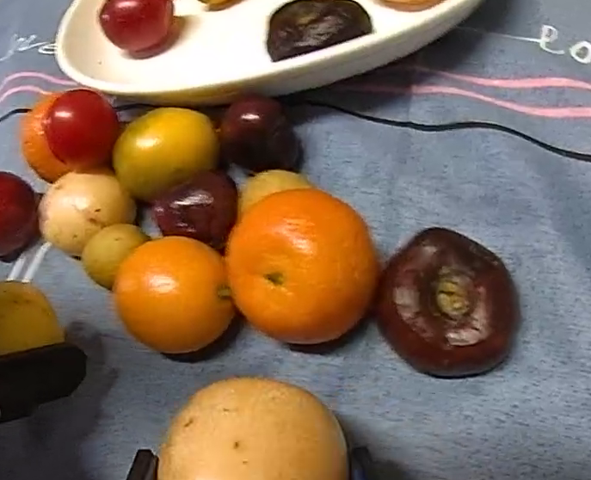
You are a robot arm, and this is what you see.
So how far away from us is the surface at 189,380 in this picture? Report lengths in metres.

0.163

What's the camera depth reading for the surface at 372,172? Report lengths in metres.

0.191

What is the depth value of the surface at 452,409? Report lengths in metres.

0.135

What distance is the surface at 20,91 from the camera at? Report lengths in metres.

0.303

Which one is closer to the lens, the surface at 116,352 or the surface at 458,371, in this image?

surface at 458,371

